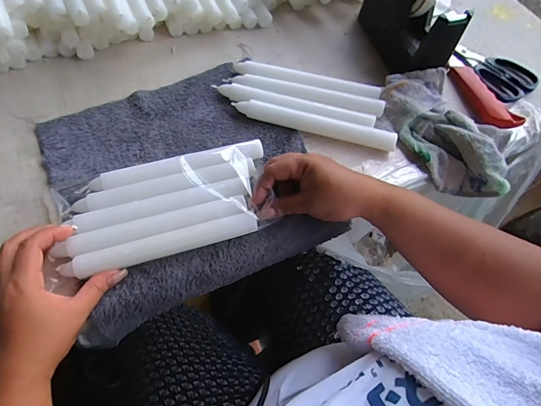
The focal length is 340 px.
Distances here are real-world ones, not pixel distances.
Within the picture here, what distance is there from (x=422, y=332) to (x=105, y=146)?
0.38m

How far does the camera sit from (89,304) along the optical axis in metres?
0.31

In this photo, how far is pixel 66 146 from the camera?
15.71 inches

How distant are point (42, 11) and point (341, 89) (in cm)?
39.2

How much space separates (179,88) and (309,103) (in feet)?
0.58

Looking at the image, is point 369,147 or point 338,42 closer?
point 369,147

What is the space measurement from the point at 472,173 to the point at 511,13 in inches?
14.04

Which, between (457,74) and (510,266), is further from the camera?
(457,74)

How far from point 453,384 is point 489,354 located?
0.04 meters

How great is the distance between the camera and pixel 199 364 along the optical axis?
0.45 meters

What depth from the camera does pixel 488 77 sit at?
50.7cm

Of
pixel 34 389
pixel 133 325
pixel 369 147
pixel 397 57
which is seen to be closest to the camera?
pixel 34 389

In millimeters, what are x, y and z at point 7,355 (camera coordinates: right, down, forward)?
(-205, 119, 257)

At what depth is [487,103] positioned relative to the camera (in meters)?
0.47

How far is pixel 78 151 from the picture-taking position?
397 millimetres

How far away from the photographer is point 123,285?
1.087ft

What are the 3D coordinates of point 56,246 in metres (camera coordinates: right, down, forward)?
(-0.214, 0.043, 0.332)

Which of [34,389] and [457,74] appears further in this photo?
[457,74]

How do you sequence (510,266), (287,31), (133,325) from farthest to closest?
(287,31), (133,325), (510,266)

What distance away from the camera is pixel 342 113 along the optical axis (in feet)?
1.44

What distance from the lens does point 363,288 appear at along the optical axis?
0.50m

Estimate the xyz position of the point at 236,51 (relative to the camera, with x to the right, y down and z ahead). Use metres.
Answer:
(-0.051, -0.226, 0.511)

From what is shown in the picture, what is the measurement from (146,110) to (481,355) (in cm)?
41.7
